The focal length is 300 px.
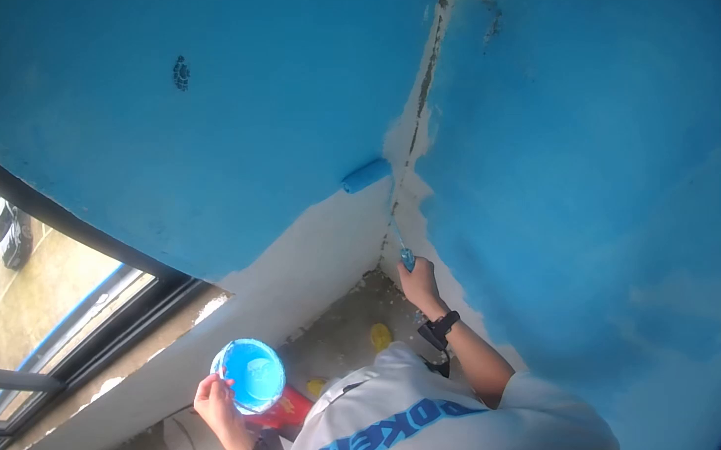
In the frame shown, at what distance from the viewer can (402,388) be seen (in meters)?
0.40

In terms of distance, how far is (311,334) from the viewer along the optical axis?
1.71 metres

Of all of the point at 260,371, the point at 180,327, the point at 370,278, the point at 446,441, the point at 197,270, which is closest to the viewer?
the point at 446,441

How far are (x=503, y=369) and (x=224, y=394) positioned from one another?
52.7 centimetres

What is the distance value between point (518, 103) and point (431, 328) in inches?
17.34

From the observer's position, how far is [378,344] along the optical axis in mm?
1613

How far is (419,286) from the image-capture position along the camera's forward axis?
0.61 m

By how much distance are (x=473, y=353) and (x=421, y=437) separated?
0.946 ft

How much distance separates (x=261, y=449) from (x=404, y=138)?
67.8cm

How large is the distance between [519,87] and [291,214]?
39.9 cm

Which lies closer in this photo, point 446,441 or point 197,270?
point 446,441

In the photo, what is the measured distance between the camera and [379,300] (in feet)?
5.83

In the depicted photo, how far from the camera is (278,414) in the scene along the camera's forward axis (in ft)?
4.62

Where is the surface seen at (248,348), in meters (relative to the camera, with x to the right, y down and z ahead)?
(-0.268, 0.310, 0.665)

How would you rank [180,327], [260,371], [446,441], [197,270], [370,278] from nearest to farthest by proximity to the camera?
[446,441], [197,270], [180,327], [260,371], [370,278]

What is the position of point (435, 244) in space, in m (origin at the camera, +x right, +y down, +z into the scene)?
(0.231, 0.062, 0.907)

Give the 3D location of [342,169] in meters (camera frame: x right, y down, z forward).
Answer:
(-0.031, -0.096, 0.515)

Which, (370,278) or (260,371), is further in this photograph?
(370,278)

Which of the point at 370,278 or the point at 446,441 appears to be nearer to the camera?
the point at 446,441

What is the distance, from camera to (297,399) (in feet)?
5.06

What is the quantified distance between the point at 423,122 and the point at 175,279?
2.001 ft

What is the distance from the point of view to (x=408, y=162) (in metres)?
0.70

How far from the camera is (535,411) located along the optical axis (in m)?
0.24
